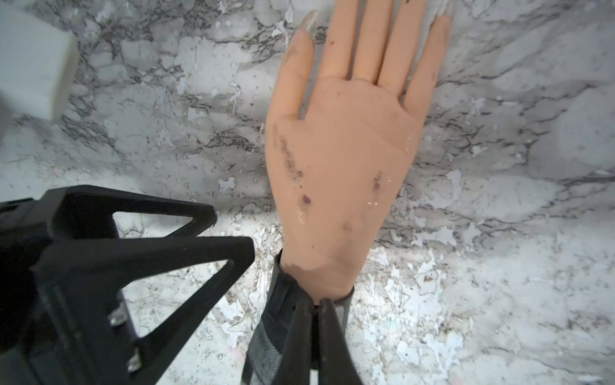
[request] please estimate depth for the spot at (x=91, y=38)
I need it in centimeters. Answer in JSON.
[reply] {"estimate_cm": 19.5}
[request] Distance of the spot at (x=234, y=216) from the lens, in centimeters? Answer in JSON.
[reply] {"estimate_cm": 17.5}
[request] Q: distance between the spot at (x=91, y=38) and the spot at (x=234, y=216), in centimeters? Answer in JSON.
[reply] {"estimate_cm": 20.3}
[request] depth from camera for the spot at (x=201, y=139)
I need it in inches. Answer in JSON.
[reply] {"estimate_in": 7.0}
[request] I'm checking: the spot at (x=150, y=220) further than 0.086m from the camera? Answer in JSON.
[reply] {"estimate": true}
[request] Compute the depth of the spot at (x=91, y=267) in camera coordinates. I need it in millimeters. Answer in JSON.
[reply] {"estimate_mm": 71}
